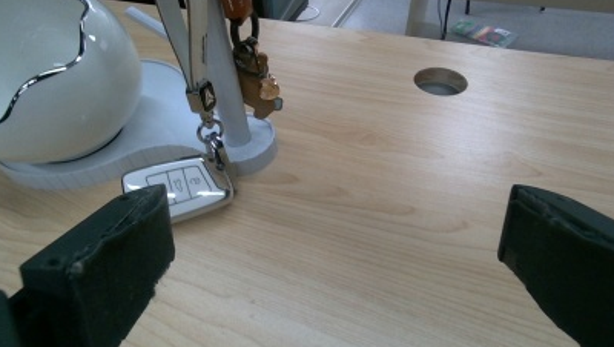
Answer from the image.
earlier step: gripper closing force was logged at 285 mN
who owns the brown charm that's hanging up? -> can't tell from the photo
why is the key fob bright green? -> it isn't, it's silver and white
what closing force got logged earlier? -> the logged closing force was 285 mN.
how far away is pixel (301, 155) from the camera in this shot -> About 260 millimetres.
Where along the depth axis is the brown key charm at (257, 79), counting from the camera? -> Maybe 231 millimetres.
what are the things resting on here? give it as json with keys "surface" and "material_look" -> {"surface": "table or desk top", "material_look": "light wood grain"}
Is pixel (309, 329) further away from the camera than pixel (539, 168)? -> Nope
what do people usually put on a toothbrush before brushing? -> toothpaste
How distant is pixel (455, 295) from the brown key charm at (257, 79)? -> Roughly 182 millimetres in a straight line.
